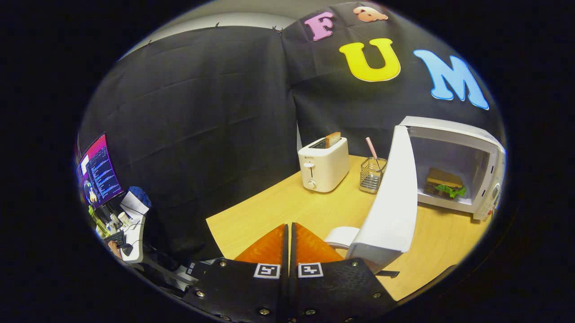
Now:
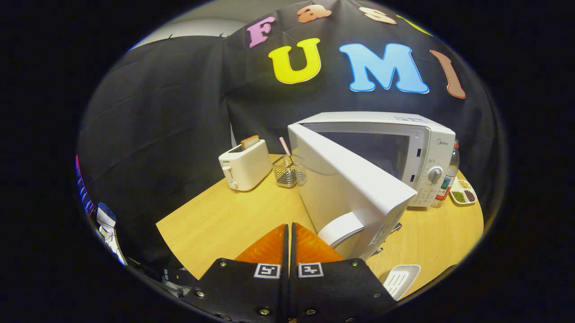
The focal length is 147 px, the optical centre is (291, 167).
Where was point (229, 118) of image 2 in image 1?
[296, 111]
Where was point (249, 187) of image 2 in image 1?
[329, 188]
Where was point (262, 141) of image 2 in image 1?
[344, 140]
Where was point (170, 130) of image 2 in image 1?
[231, 118]
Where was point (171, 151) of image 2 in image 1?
[231, 140]
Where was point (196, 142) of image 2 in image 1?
[260, 133]
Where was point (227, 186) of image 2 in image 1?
[299, 184]
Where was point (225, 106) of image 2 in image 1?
[292, 99]
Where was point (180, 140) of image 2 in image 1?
[242, 130]
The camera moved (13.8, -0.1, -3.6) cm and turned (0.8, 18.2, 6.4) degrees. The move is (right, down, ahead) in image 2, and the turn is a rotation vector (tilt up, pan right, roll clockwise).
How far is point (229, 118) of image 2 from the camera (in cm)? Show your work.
Match in image 1: (296, 111)
Lens distortion: too large to triangulate
Depth by eye ≈ 95.0 cm
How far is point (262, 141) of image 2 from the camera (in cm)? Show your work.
Match in image 1: (344, 140)
Lens distortion: too large to triangulate
Depth by eye ≈ 62.0 cm
